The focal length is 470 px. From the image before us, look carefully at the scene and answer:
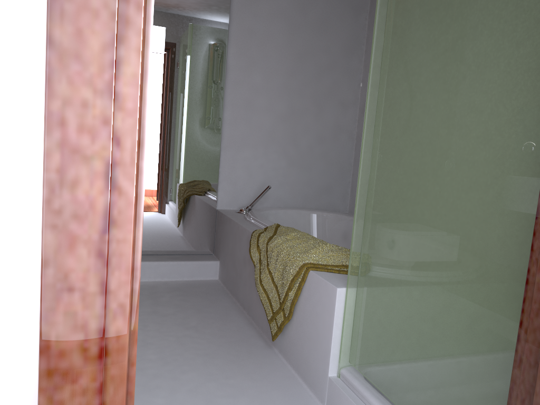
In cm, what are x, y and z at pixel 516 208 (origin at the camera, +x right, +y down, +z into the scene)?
(54, 1, 102)

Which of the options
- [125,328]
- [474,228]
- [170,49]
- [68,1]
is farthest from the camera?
[170,49]

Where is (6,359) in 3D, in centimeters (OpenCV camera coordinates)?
(-27, 16, 47)

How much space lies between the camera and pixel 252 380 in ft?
6.06

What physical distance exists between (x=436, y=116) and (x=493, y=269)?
1.44 ft

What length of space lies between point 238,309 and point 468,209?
172 centimetres

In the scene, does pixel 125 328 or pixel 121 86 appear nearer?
pixel 121 86

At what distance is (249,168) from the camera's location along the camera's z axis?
331 centimetres

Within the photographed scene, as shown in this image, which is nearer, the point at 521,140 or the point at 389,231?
the point at 521,140

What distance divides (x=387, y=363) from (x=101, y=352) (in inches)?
46.1

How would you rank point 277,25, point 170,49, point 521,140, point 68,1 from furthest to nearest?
point 277,25, point 170,49, point 521,140, point 68,1

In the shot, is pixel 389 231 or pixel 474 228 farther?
pixel 389 231

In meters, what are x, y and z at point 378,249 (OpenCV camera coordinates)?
(0.35, 0.15, 1.51)

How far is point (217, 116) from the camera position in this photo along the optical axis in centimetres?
316

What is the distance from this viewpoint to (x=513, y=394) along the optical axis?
2.94 ft

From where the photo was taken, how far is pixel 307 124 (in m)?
3.41

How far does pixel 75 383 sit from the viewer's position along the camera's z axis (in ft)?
1.48

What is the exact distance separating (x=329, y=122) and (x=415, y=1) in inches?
82.8

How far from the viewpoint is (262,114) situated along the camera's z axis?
329 cm

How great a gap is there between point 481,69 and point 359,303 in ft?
2.77

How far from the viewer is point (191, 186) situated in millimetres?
3165

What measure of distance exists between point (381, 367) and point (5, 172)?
51.5 inches

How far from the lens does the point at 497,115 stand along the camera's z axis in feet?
3.54
